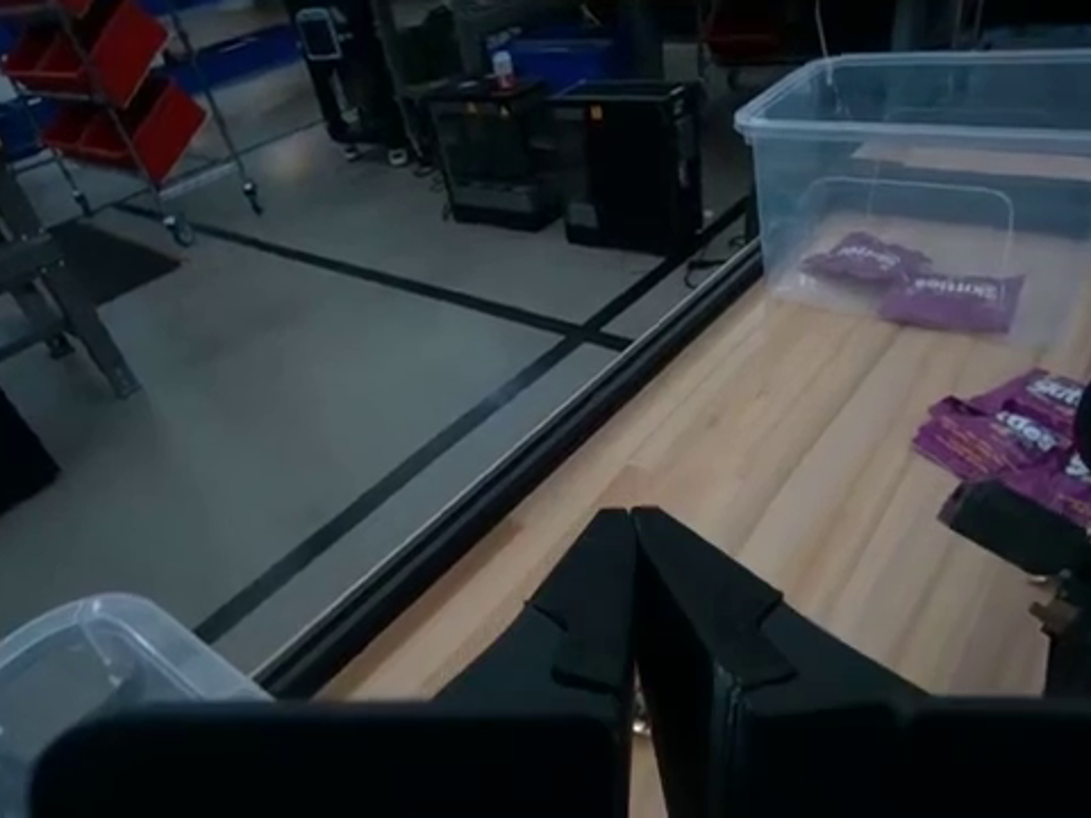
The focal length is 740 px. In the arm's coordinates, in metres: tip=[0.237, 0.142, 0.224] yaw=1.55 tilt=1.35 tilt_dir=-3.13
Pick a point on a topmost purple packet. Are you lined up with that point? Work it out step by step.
Topmost purple packet: pixel (1037, 396)
Spot straight below the gripper: below the image
Offset right in the image: about 0.257 m
Offset up in the image: about 0.293 m
Image right, in the arm's axes = (cos(yaw), sin(yaw)) = (cos(1.55), sin(1.55)) = (0.021, 1.000)
Image up, in the arm's axes = (-sin(yaw), cos(yaw)) = (-1.000, 0.021)
Move = offset right * image right + offset up * image up = 0.257 * (0.021, 1.000) + 0.293 * (-1.000, 0.021) = (-0.288, 0.263) m
Target = tip + move = (0.237, 0.142) + (-0.288, 0.263) = (-0.051, 0.405) m
Distance to move = sqrt((-0.288)^2 + 0.263^2) = 0.390 m
Lined up (within 0.02 m)? 0.390 >= 0.02, so no
